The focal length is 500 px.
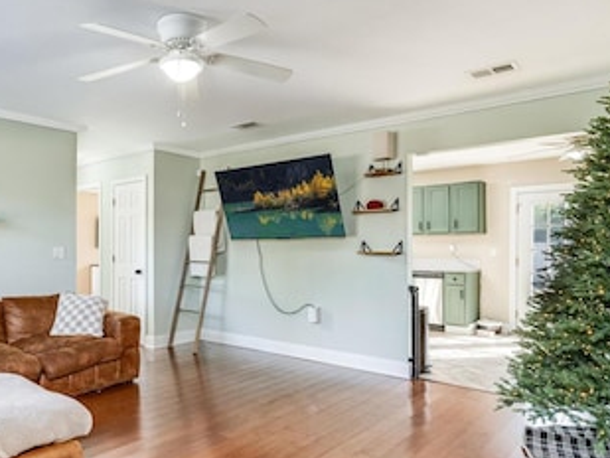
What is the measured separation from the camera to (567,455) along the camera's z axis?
3299 mm

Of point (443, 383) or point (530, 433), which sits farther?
point (443, 383)

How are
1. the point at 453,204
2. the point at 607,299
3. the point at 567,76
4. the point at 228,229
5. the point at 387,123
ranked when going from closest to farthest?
the point at 607,299
the point at 567,76
the point at 387,123
the point at 228,229
the point at 453,204

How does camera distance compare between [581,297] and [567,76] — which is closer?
[581,297]

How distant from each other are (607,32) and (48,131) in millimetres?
4399

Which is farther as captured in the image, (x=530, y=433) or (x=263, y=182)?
(x=263, y=182)

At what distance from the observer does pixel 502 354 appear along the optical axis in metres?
6.05

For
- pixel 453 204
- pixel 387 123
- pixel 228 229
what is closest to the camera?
pixel 387 123

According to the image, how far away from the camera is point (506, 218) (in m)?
7.65

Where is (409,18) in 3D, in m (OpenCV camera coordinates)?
(0.52, -1.15, 2.92)

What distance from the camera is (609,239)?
3.12 meters

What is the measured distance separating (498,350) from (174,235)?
400 centimetres

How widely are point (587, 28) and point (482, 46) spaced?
513mm

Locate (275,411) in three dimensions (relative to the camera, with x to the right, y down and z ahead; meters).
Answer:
(-0.26, 1.37, 3.72)

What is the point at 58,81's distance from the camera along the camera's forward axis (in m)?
3.47

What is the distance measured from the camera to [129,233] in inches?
237

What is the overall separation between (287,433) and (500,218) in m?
5.36

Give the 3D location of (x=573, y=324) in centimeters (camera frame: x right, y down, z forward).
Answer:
(139, 53, 309)

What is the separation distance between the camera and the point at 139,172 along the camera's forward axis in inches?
235

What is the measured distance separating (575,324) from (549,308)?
0.75ft

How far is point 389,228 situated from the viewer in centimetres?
519

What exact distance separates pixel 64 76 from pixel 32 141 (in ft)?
4.52

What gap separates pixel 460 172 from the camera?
793 cm
